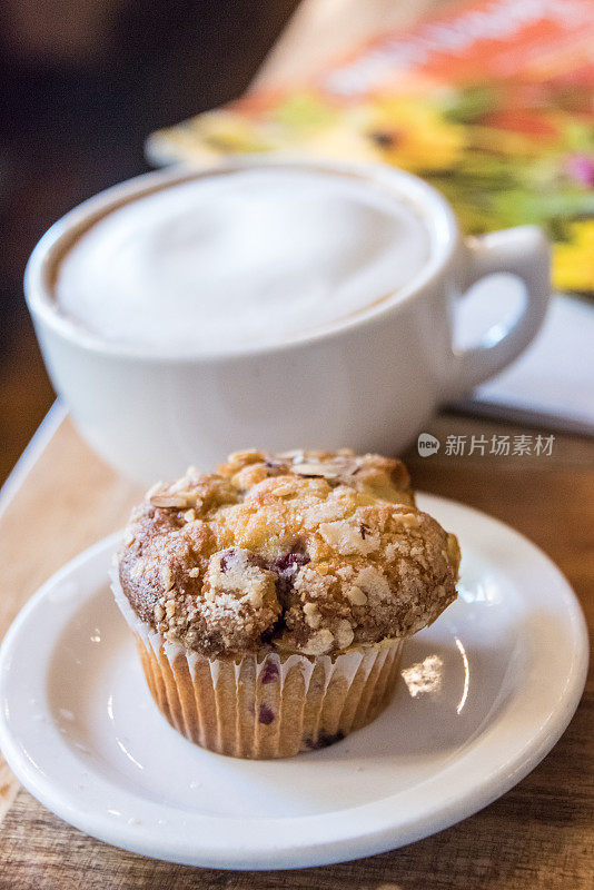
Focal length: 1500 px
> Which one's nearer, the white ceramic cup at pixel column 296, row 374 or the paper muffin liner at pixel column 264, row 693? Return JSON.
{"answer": "paper muffin liner"}
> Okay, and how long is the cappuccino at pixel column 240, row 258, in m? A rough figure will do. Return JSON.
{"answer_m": 0.10}
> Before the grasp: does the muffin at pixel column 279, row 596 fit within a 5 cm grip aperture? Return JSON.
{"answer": false}
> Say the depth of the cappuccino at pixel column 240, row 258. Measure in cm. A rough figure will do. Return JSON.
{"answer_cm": 41}
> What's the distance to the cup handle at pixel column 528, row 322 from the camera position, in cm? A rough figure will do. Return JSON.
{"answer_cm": 43}
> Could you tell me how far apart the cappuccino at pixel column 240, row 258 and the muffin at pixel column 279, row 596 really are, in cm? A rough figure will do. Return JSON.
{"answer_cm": 12}
